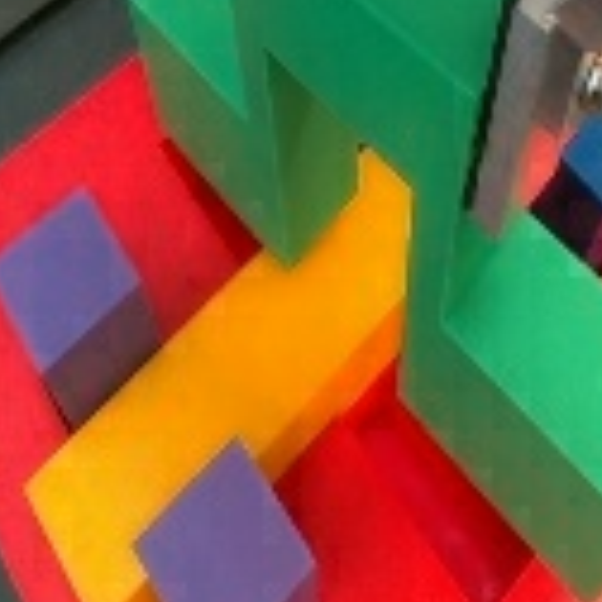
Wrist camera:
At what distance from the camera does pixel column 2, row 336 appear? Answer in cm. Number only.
25.1

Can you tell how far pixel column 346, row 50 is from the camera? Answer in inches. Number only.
5.4

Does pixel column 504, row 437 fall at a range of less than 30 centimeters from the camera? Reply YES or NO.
YES

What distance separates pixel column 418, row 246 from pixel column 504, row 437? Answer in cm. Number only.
4.3

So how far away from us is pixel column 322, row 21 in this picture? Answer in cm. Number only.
13.8

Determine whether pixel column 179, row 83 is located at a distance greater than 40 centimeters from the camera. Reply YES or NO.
NO

